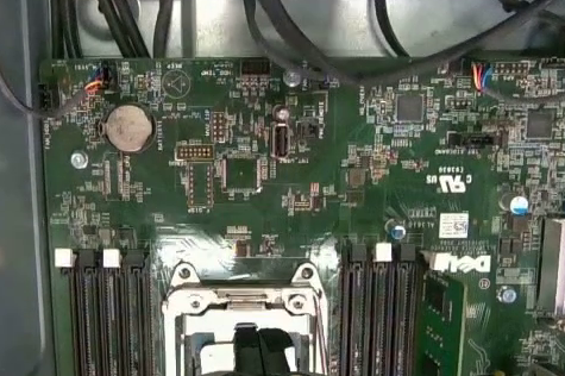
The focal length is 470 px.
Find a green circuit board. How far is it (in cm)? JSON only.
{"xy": [255, 174], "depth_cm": 21.1}
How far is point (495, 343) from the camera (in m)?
0.220
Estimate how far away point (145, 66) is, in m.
0.206
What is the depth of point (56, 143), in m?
0.210
